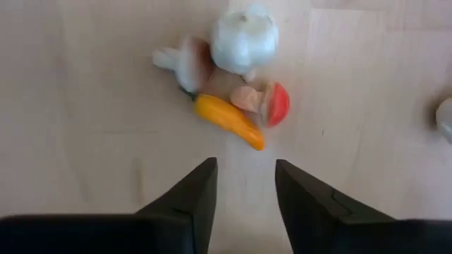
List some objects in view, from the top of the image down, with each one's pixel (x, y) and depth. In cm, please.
1. white garlic bulb: [242, 41], 10.1 cm
2. red mushroom: [272, 104], 12.2 cm
3. orange chili pepper: [212, 109], 12.7 cm

